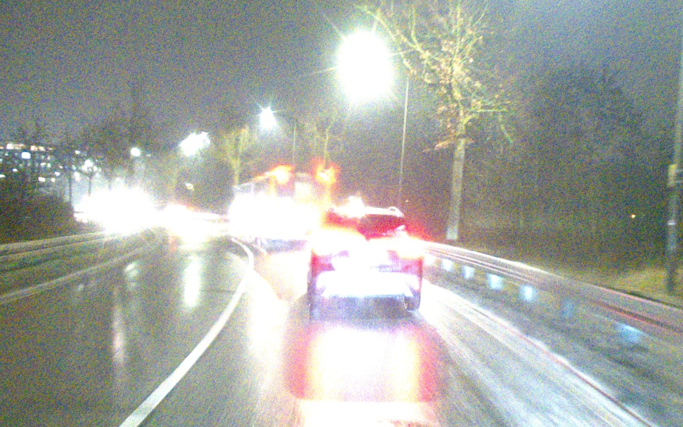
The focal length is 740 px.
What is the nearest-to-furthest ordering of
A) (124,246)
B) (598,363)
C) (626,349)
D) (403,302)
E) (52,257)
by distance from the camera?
(598,363), (626,349), (403,302), (52,257), (124,246)

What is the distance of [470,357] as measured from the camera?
7.93m

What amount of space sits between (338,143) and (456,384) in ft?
124

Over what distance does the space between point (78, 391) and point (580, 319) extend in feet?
21.0

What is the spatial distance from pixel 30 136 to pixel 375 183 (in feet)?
150

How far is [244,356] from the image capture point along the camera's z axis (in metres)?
7.79

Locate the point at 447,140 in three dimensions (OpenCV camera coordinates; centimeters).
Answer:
(294, -194, 2049)

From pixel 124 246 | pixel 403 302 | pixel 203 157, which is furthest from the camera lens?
pixel 203 157

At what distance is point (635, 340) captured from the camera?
25.7ft

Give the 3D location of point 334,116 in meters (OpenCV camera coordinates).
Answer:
(-0.41, -5.54, 44.76)

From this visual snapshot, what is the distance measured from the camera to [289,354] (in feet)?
25.8

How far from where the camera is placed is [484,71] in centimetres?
1800

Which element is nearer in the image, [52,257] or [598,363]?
[598,363]

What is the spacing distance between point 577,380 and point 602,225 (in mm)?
18941

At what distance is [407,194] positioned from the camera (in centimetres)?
1053

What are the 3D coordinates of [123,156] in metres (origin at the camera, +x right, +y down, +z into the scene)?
(-11.96, -2.99, 41.60)

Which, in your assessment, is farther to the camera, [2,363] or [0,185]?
[0,185]

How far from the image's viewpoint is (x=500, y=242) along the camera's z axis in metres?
30.8

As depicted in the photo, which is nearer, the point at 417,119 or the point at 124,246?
the point at 417,119

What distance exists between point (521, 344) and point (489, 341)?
38 centimetres

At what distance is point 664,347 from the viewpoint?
7.82 meters

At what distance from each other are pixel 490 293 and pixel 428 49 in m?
7.24

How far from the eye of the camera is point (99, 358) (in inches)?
306
